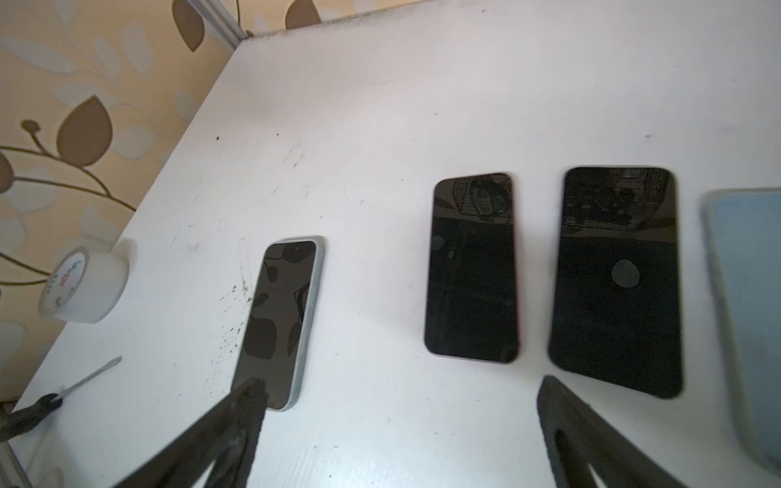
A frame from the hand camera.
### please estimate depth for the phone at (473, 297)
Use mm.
About 216 millimeters

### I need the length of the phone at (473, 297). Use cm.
About 14.5 centimeters

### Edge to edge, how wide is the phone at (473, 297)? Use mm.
About 68 millimeters

